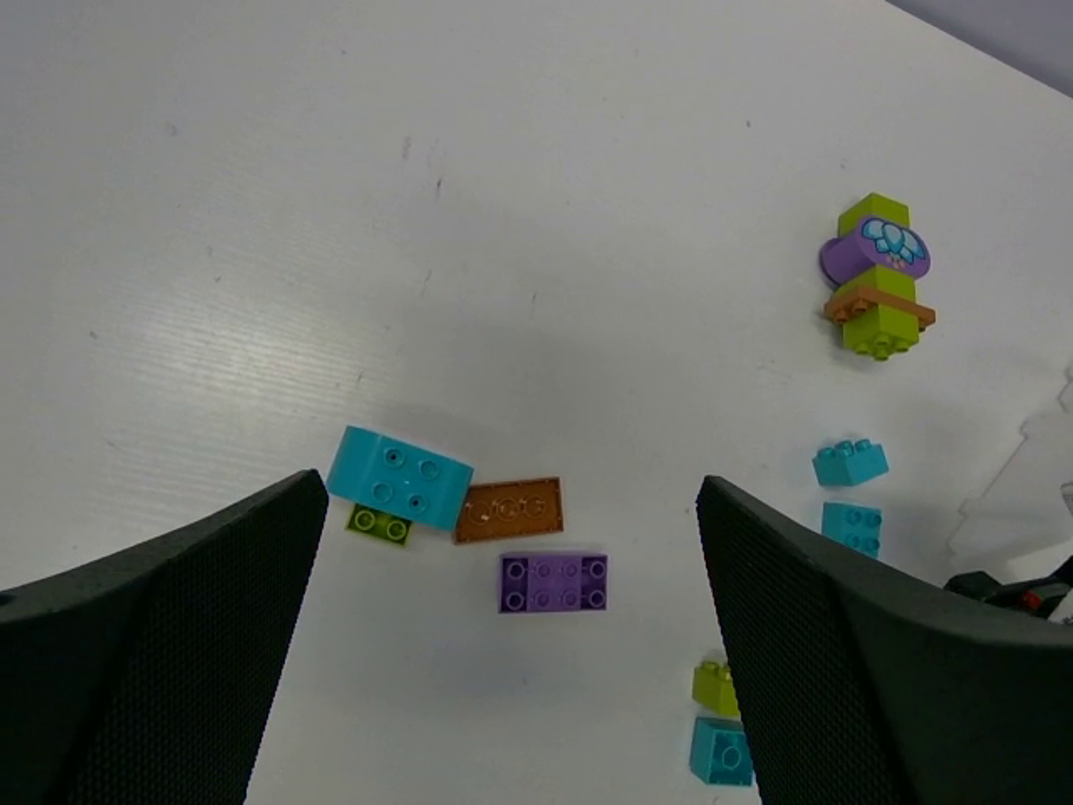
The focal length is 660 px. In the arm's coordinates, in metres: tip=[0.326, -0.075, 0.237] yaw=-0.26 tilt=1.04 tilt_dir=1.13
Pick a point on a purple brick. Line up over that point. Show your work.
Purple brick: pixel (539, 582)
Going straight down, the gripper lands at: (422, 488)
Offset right in the image ~ 0.073 m
Offset up in the image ~ -0.050 m
Image right, in the arm's axes = (cos(yaw), sin(yaw)) = (cos(-0.26), sin(-0.26)) = (0.966, -0.257)
Image up, in the arm's axes = (-sin(yaw), cos(yaw)) = (0.257, 0.966)
Move = offset right * image right + offset up * image up = 0.073 * (0.966, -0.257) + (-0.050) * (0.257, 0.966) = (0.058, -0.067) m
New position = tip + move = (0.326, -0.075) + (0.058, -0.067) = (0.384, -0.142) m
Length of the move = sqrt(0.058**2 + (-0.067)**2) = 0.089 m
Lined up to begin with (within 0.02 m)? 0.089 >= 0.02, so no
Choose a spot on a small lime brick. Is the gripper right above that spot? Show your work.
Small lime brick: pixel (713, 686)
Going straight down, the gripper lands at: (422, 488)
Offset right in the image ~ 0.183 m
Offset up in the image ~ -0.114 m
Image right, in the arm's axes = (cos(yaw), sin(yaw)) = (cos(-0.26), sin(-0.26)) = (0.966, -0.257)
Image up, in the arm's axes = (-sin(yaw), cos(yaw)) = (0.257, 0.966)
Move = offset right * image right + offset up * image up = 0.183 * (0.966, -0.257) + (-0.114) * (0.257, 0.966) = (0.147, -0.157) m
New position = tip + move = (0.326, -0.075) + (0.147, -0.157) = (0.473, -0.232) m
Length of the move = sqrt(0.147**2 + (-0.157)**2) = 0.215 m
Lined up (within 0.02 m)? 0.215 >= 0.02, so no
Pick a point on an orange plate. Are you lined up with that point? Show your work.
Orange plate: pixel (515, 507)
Going straight down, the gripper lands at: (422, 488)
Offset right in the image ~ 0.061 m
Offset up in the image ~ -0.009 m
Image right, in the arm's axes = (cos(yaw), sin(yaw)) = (cos(-0.26), sin(-0.26)) = (0.966, -0.257)
Image up, in the arm's axes = (-sin(yaw), cos(yaw)) = (0.257, 0.966)
Move = offset right * image right + offset up * image up = 0.061 * (0.966, -0.257) + (-0.009) * (0.257, 0.966) = (0.057, -0.024) m
New position = tip + move = (0.326, -0.075) + (0.057, -0.024) = (0.383, -0.099) m
Length of the move = sqrt(0.057**2 + (-0.024)**2) = 0.062 m
Lined up (within 0.02 m)? 0.062 >= 0.02, so no
